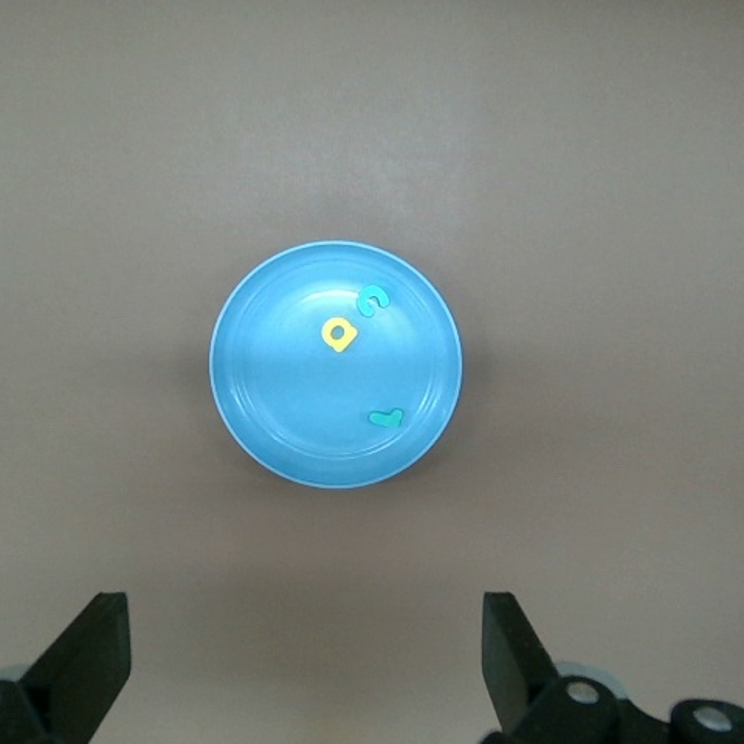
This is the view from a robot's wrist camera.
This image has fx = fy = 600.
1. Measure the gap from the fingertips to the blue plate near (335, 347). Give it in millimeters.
Approximately 331 millimeters.
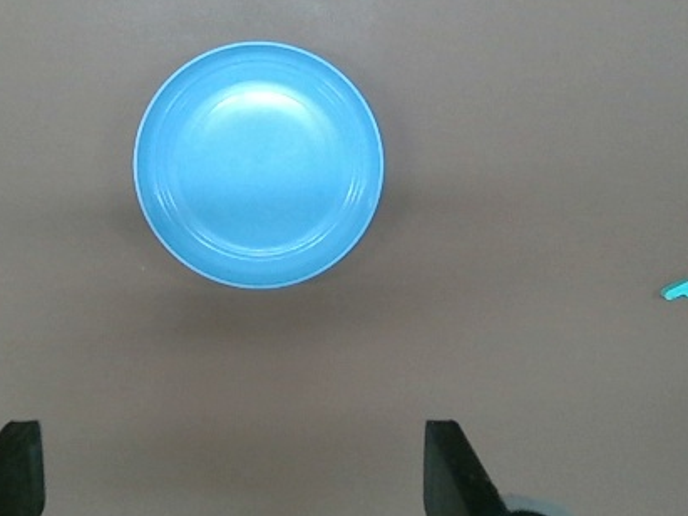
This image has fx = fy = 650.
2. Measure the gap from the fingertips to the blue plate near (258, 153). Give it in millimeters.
Approximately 377 millimeters.
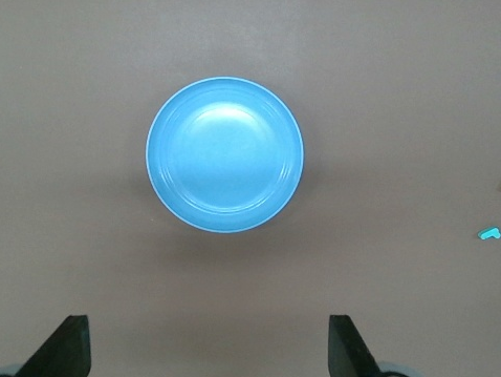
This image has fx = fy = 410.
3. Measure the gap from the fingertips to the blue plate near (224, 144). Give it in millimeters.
Approximately 374 millimeters.
